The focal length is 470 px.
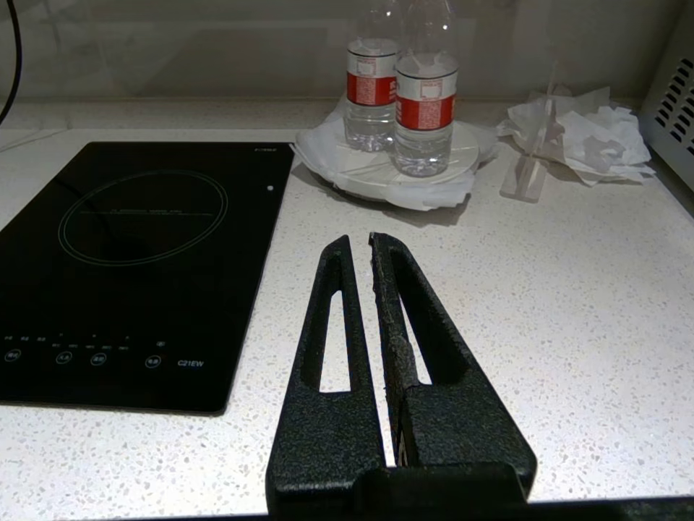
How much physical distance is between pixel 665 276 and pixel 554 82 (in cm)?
33.5

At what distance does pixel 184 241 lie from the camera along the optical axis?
0.494 m

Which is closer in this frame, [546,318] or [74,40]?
[546,318]

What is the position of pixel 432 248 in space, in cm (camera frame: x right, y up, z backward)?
(8.9, 1.2, -49.2)

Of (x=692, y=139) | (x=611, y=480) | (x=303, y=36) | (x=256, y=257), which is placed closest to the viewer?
(x=611, y=480)

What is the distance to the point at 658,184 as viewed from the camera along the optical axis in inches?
22.88

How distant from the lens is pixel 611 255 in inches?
18.93

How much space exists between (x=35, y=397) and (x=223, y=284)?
0.174 meters

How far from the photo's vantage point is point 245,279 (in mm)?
449

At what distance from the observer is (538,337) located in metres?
0.402

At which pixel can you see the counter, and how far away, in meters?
[554, 289], 0.445 meters

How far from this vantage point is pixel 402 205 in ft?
1.662

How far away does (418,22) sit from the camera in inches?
17.52

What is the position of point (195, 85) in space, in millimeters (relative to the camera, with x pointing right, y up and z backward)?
(-223, 257, -681)

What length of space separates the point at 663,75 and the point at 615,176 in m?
0.136

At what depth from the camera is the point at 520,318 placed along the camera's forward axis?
41.8 centimetres

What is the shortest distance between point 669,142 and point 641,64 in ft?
0.482

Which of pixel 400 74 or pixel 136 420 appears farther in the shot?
pixel 400 74
